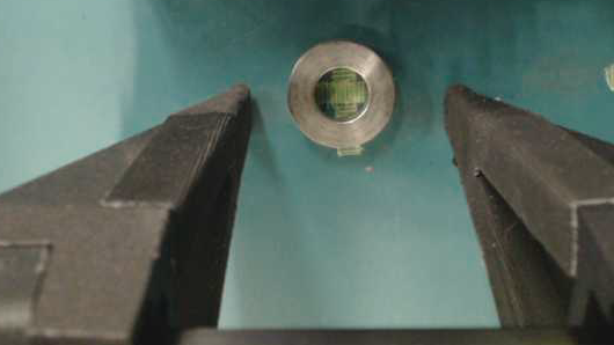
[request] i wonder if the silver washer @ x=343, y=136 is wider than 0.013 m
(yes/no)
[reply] yes
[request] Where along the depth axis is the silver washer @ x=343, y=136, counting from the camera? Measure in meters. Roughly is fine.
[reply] 0.17 m
